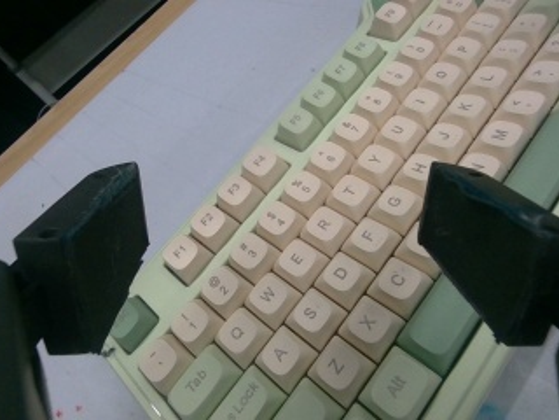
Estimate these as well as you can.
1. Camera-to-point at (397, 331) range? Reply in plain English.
13.5 centimeters, roughly.
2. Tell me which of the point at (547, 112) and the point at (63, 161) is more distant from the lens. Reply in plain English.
The point at (63, 161), it's more distant.
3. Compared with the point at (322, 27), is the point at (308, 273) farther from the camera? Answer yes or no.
No.
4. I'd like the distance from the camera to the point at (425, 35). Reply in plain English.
The depth is 19.8 centimeters.
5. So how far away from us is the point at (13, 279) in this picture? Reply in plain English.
About 6.6 centimeters.
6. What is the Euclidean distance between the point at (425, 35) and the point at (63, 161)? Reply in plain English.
roughly 28.8 centimeters
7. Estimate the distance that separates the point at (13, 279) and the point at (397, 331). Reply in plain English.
About 11.7 centimeters apart.
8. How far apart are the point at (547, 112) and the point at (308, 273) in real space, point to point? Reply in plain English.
About 12.2 centimeters apart.
